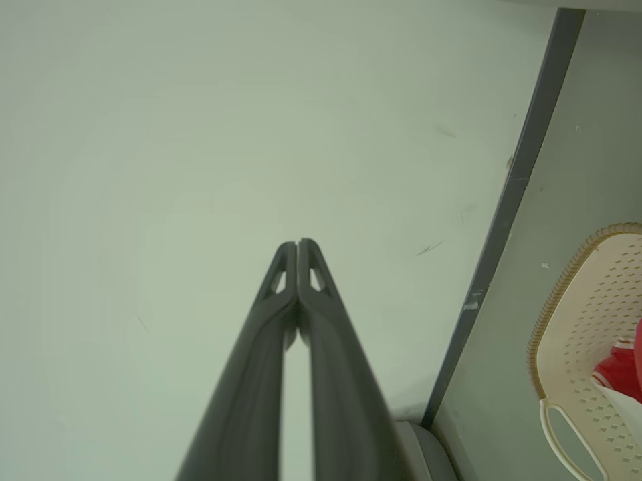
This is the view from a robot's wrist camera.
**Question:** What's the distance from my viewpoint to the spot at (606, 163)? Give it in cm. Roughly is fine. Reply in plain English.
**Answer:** Approximately 50 centimeters.

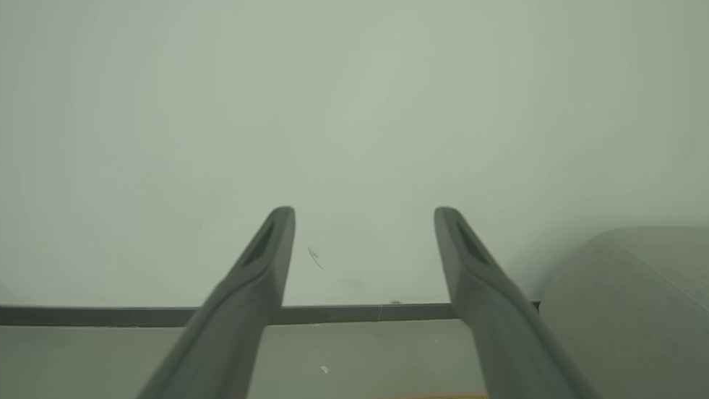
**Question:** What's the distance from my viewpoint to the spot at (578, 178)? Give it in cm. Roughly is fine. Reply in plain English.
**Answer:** Approximately 66 centimeters.

